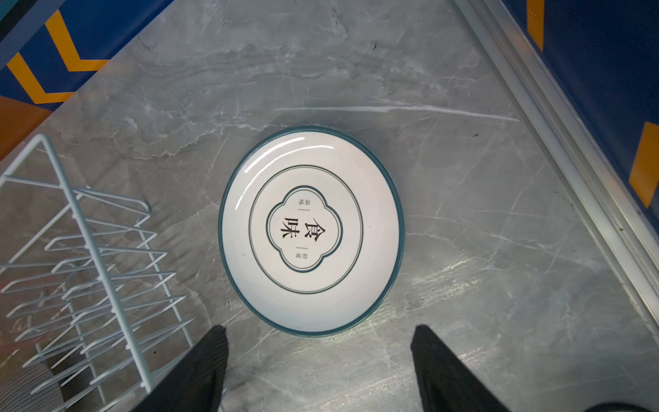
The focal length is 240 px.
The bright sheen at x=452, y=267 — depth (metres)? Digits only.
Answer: 0.220
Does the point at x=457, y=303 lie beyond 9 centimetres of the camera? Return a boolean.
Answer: True
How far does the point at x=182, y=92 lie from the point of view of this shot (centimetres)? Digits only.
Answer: 29.4
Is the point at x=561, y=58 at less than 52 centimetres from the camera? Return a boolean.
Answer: True
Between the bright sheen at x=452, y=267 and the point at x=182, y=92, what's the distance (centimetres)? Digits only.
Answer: 35.7
